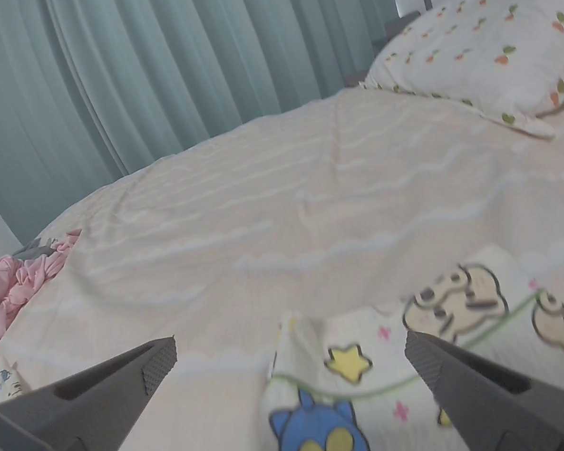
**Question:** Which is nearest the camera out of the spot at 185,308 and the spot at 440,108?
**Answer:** the spot at 185,308

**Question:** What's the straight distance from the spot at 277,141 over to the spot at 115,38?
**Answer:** 118.9 cm

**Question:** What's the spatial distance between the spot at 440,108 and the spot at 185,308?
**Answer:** 48.4 cm

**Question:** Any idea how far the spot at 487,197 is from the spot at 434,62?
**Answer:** 42.6 cm

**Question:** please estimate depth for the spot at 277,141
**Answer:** 52.4 cm

